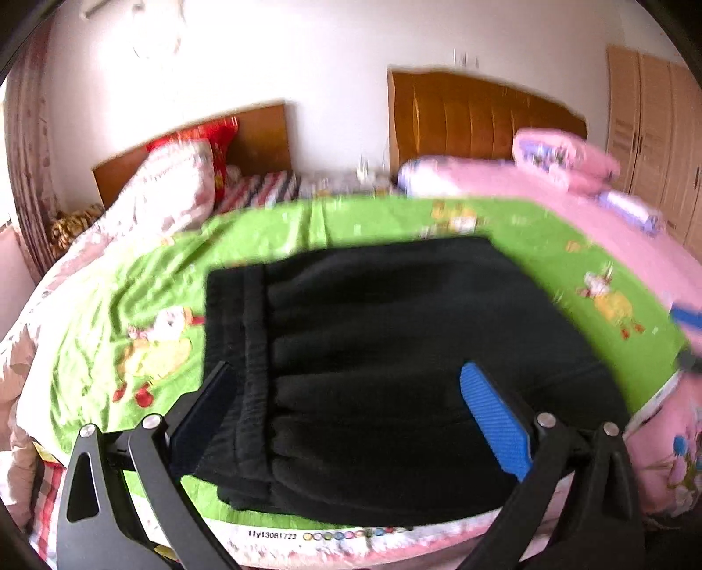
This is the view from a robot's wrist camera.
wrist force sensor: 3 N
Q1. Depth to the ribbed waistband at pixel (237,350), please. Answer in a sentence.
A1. The estimated depth of the ribbed waistband at pixel (237,350) from the camera is 15 centimetres.

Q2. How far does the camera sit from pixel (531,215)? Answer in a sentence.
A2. From the lens, pixel (531,215) is about 50 centimetres away.

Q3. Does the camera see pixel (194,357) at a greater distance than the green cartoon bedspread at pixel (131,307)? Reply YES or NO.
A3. NO

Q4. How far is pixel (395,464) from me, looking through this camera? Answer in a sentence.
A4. The distance between the camera and pixel (395,464) comes out to 10 centimetres.

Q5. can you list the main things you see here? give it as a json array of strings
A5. ["folded black garment", "green cartoon bedspread", "wooden headboards", "pink bedding", "red pillow", "curtain", "wardrobe", "gripper jaws"]

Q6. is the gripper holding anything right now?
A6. no, its jaws are open and don't seem to be gripping anything.

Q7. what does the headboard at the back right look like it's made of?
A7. it looks like it's made of brown wood.

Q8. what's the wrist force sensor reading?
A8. the wrist force sensor reads 3 N.

